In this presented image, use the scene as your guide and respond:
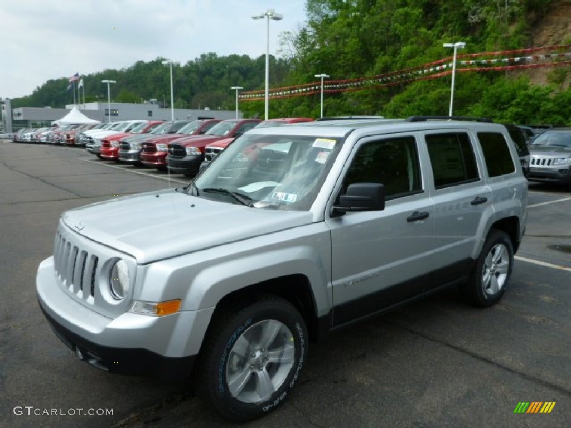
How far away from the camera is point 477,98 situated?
36031 mm

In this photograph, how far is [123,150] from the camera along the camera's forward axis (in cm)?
1805

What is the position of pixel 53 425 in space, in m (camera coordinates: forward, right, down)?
(2.89, -1.36, 1.24)

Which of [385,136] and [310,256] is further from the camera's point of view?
[385,136]

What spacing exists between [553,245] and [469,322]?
12.2 ft

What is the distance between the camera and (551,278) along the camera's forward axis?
5727 millimetres

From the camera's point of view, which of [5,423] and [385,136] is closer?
[5,423]

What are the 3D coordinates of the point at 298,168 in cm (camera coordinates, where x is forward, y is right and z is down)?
(355, 9, -33)

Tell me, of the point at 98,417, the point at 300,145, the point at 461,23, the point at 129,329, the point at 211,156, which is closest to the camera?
the point at 129,329

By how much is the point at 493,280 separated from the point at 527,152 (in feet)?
25.7

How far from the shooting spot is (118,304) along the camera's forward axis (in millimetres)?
2621

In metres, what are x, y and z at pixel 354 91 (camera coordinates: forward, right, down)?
(50.25, 7.08, -12.49)

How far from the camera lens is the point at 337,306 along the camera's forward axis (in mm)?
3305

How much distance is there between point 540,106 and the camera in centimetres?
3047

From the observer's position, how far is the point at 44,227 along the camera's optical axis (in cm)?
816

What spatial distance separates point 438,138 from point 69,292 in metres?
3.07

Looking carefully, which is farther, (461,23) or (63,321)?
(461,23)

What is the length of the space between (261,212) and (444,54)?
43.7 meters

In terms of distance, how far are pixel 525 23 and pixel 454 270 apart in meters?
42.8

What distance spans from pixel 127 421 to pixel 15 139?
51.1m

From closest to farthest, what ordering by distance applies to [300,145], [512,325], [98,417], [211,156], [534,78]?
[98,417] → [300,145] → [512,325] → [211,156] → [534,78]

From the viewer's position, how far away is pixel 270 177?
11.9 feet

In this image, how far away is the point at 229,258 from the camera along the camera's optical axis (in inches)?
108
